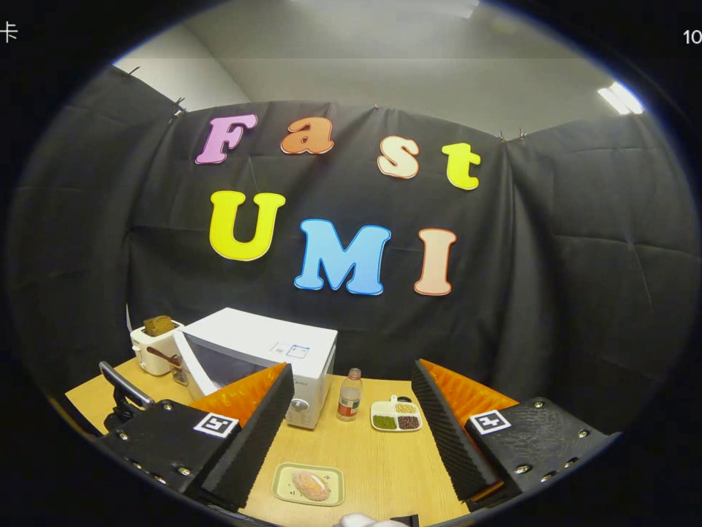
[request] I'd like the distance from the camera to pixel (433, 316). Give it in inches.
[reply] 35.2 inches
[request] I'd like the distance from the camera to pixel (496, 345). Give it in inches.
[reply] 31.7 inches
[request] I'd like the distance from the camera to pixel (318, 407). Give it in inches.
[reply] 18.5 inches
[request] I'd like the distance from the camera to pixel (185, 189). Give it in inches.
[reply] 31.6 inches
[request] I'd like the distance from the camera to pixel (308, 410). Give it in inches.
[reply] 17.3 inches
[request] I'd like the distance from the camera to pixel (518, 262). Give it in inches.
[reply] 29.9 inches
[request] From the camera, how far is pixel (507, 234)? Give it in inches.
[reply] 33.4 inches
